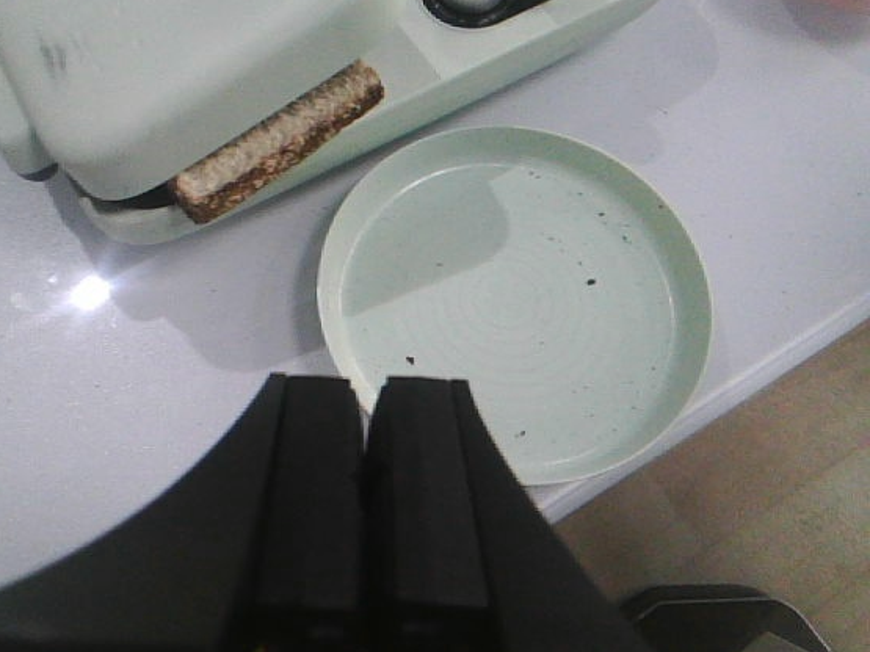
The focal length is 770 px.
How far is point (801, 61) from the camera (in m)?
0.45
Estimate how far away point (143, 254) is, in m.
0.40
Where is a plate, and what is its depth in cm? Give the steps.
Location: (505, 260)
Opposite edges: (337, 212), (698, 380)
Span in the image = √((698 − 337)² + (380 − 212)²) = 398 px
Physical span ≈ 18.5 cm
Depth = focal length × physical span / span in the image = 770 × 18.5 / 398 = 35.8 cm
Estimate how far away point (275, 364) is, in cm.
37.0
